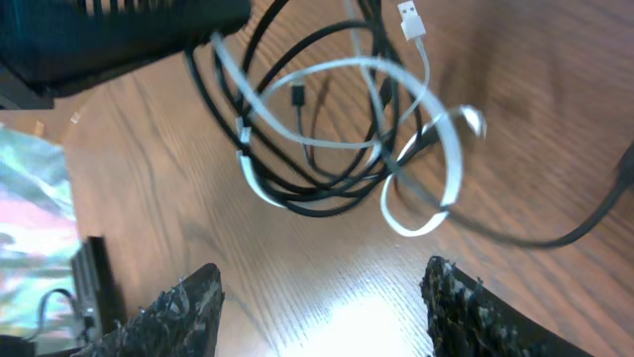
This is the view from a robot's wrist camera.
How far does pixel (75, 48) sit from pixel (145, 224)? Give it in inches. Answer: 17.1
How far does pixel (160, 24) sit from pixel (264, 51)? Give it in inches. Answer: 13.2
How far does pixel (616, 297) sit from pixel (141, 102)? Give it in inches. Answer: 25.6
